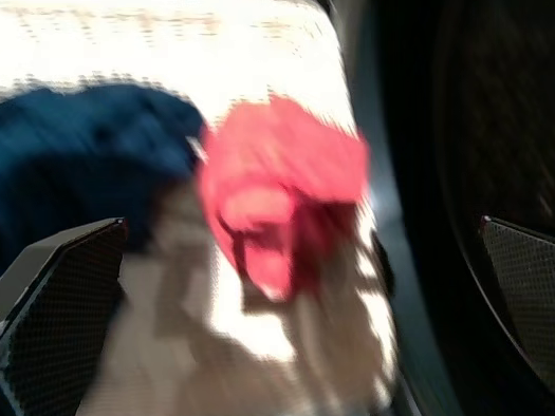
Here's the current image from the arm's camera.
the coral garment or the point at column 515, row 289 farther away = the coral garment
the point at column 90, row 178 observed depth = 27.0 cm
the point at column 298, row 193 observed depth = 24.6 cm
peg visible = 0
